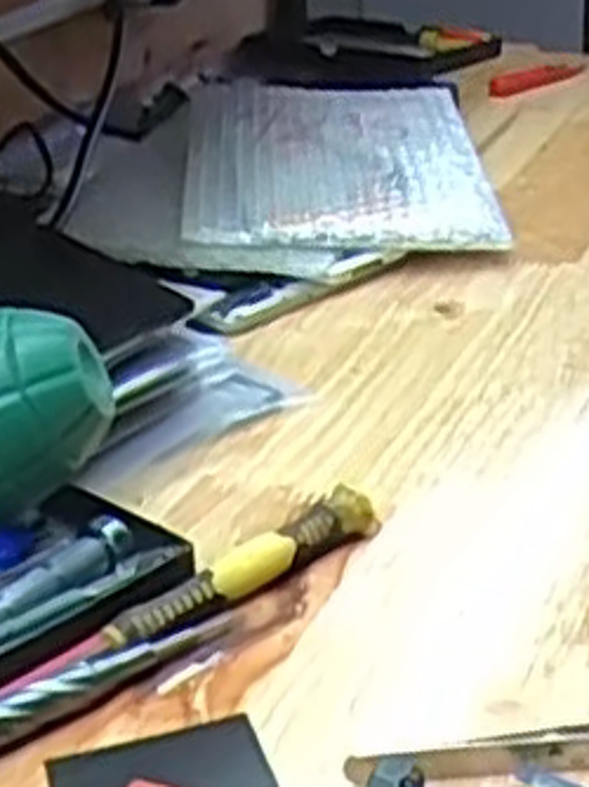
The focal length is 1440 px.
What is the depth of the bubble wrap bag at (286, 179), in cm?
73.1
